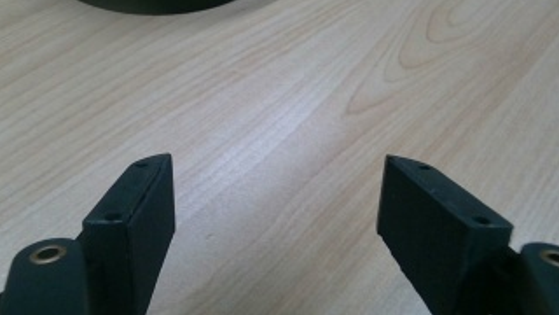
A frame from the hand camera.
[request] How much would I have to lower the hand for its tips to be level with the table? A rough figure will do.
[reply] approx. 30 mm
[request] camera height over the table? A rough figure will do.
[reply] approx. 128 mm
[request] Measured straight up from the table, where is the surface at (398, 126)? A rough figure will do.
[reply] approx. 0 mm
